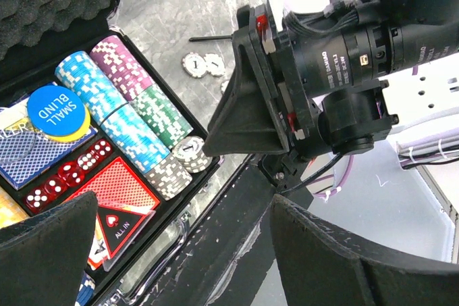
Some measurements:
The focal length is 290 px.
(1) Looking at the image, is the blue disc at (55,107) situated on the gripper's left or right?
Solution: Left
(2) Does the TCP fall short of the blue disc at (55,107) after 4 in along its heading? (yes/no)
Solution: Yes
